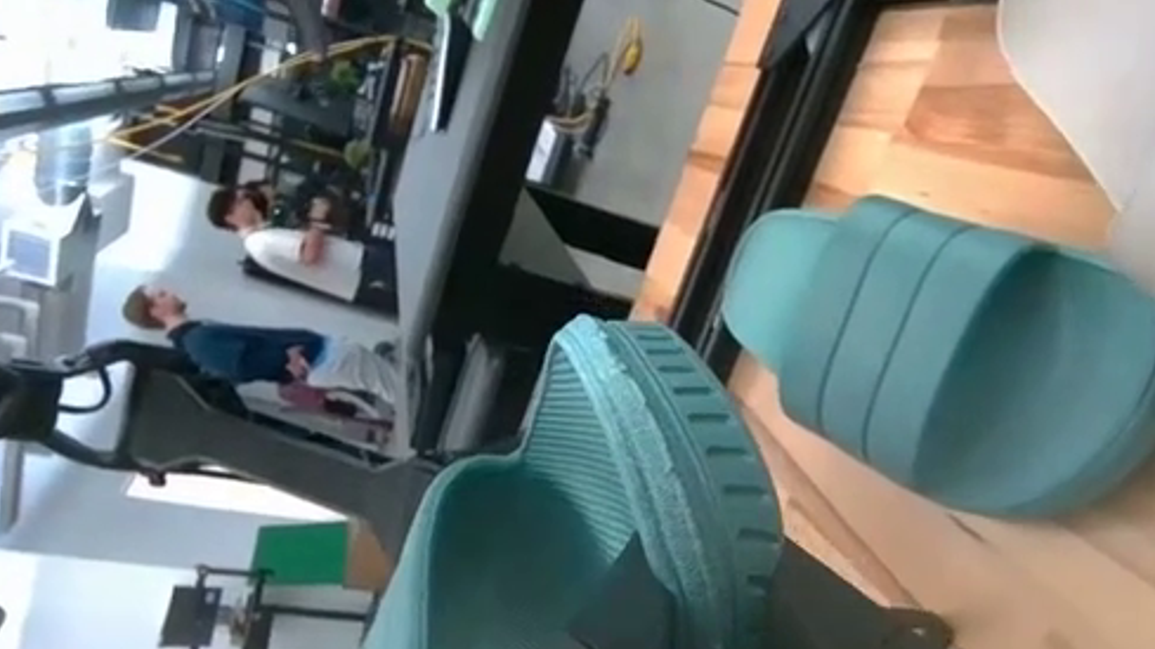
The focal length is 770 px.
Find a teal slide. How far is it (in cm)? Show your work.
Pixel: (971, 352)
Edges: (916, 490), (989, 228)
Span in pixels = sqrt((989 - 916)**2 + (490 - 228)**2) = 272 px
True span ~ 9.5 cm
Distance from the camera = focal length * true span / span in pixels = 770 * 9.5 / 272 = 26.9 cm
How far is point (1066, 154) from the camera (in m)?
0.29
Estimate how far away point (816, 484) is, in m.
0.39
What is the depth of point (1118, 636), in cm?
24.1
